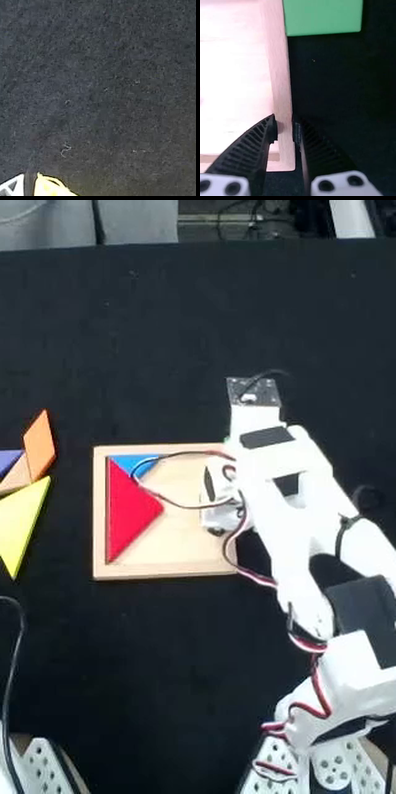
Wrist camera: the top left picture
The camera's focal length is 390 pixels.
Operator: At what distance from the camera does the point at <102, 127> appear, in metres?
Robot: about 0.164 metres
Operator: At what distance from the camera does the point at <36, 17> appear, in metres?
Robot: about 0.182 metres
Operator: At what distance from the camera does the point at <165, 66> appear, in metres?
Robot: about 0.179 metres
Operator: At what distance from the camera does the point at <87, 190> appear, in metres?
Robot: about 0.153 metres
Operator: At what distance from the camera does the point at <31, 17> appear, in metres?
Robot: about 0.182 metres
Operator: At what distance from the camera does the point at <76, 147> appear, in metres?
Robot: about 0.160 metres
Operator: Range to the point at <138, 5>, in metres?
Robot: about 0.190 metres
